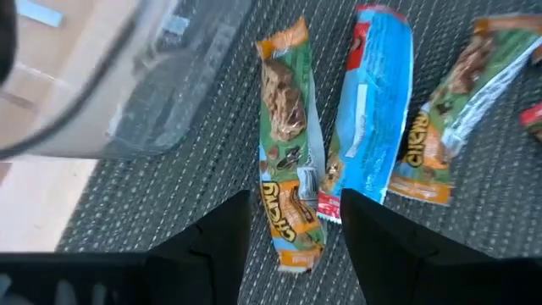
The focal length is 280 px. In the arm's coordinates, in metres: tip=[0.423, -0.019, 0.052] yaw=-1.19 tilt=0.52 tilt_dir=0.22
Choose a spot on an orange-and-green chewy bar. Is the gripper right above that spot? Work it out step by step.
Orange-and-green chewy bar: at (288, 191)
Spot straight below the gripper: (286, 202)
Offset right in the picture ≈ 0.001 m
Offset up in the picture ≈ 0.006 m
Picture right, in the arm's axes = (cos(yaw), sin(yaw)) = (cos(-1.19), sin(-1.19)) = (0.372, -0.928)
Picture up, in the arm's axes = (-sin(yaw), cos(yaw)) = (0.928, 0.372)
Move = offset right × picture right + offset up × picture up = 0.001 × (0.372, -0.928) + 0.006 × (0.928, 0.372) = (0.006, 0.001) m
New position = tip + move = (0.423, -0.019) + (0.006, 0.001) = (0.429, -0.018) m
Distance to move = √(0.006² + 0.001²) = 0.006 m
Lined up (within 0.02 m)? 0.006 < 0.02, so yes
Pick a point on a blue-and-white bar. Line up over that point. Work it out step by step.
Blue-and-white bar: at (373, 111)
Spot straight below the gripper: (286, 202)
Offset right in the picture ≈ 0.049 m
Offset up in the picture ≈ 0.049 m
Picture right, in the arm's axes = (cos(yaw), sin(yaw)) = (cos(-1.19), sin(-1.19)) = (0.372, -0.928)
Picture up, in the arm's axes = (-sin(yaw), cos(yaw)) = (0.928, 0.372)
Move = offset right × picture right + offset up × picture up = 0.049 × (0.372, -0.928) + 0.049 × (0.928, 0.372) = (0.064, -0.027) m
New position = tip + move = (0.423, -0.019) + (0.064, -0.027) = (0.487, -0.046) m
Distance to move = √(0.064² + (-0.027)²) = 0.069 m
Lined up before moving (within 0.02 m)? 0.069 ≥ 0.02, so no
